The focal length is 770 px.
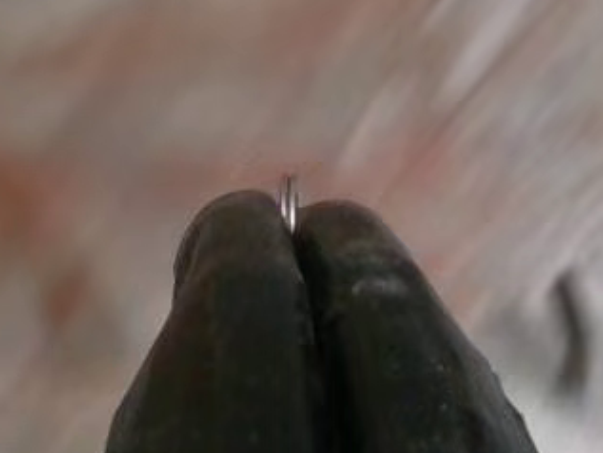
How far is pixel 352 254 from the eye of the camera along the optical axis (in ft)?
0.25

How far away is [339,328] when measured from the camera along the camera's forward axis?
6.9 centimetres

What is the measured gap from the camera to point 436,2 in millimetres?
194

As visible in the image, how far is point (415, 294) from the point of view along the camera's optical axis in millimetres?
71

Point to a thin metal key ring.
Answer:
[290,195]

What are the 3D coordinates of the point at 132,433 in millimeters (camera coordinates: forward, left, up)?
(60, 13, -16)

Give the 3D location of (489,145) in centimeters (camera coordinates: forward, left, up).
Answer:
(29.2, -7.0, 3.1)

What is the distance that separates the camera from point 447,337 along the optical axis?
6.7 cm

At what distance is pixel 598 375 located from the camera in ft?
2.50

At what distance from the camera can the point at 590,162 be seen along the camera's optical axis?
0.38m

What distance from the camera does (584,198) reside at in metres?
0.41
